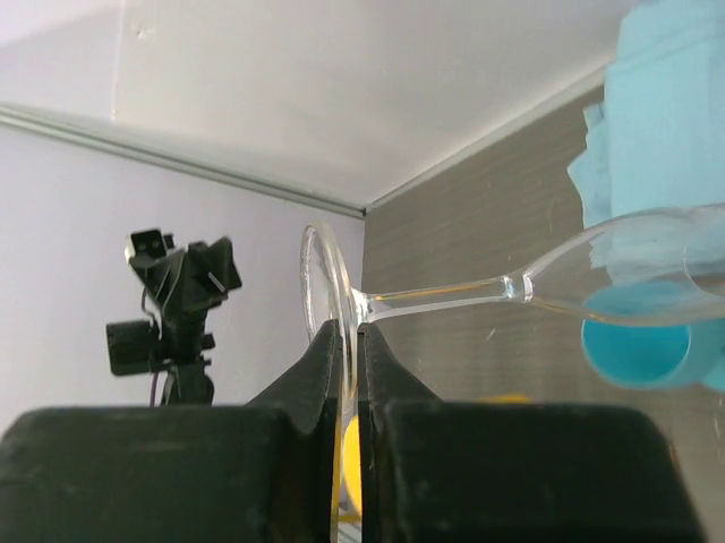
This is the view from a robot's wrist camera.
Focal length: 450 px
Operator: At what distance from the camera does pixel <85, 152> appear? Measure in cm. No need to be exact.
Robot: 90 cm.
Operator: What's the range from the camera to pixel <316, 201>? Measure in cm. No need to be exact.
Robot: 113 cm.
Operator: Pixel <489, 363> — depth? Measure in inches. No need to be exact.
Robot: 27 in.
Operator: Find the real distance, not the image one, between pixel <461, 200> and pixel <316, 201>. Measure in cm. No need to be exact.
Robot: 43 cm.
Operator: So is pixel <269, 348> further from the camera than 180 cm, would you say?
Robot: No.
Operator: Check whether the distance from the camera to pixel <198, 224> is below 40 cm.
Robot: No.
